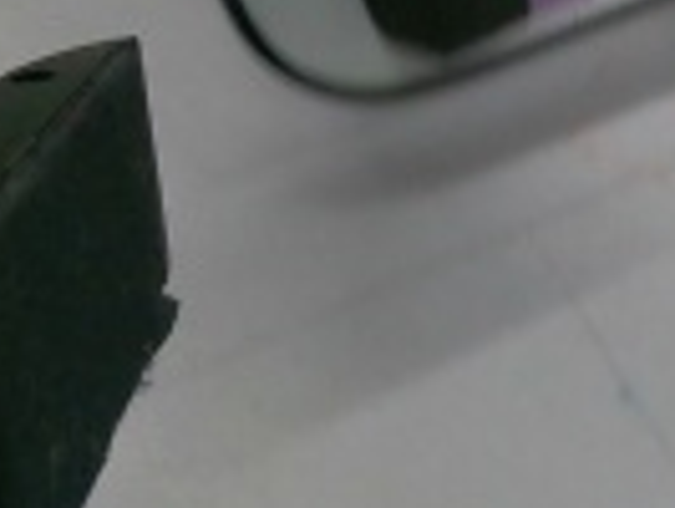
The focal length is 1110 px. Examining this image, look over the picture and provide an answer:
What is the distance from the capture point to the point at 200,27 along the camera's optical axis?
0.882ft

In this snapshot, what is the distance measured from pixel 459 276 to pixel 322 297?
0.092 feet

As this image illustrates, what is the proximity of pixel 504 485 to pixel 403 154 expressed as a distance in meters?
0.078

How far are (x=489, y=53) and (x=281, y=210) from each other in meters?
0.056

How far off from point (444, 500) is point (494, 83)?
98 mm

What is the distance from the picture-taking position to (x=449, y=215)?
23.4 centimetres

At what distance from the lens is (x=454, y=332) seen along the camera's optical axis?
21.9 centimetres

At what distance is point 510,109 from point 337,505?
9.7 centimetres

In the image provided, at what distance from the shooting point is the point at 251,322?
226 millimetres

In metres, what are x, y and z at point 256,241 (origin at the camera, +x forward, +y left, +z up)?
(0.236, 0.016, 0.003)

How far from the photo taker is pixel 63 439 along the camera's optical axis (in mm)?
89

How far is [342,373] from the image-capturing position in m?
0.218

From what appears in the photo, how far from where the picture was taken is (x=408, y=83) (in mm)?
218

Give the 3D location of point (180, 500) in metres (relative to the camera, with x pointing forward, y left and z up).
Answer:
(0.209, 0.028, -0.045)

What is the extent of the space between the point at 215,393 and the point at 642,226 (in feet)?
0.306

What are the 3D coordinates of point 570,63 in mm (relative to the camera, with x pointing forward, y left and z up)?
(251, -55, 44)

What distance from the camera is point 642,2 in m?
0.225

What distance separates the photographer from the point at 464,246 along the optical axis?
0.752 feet
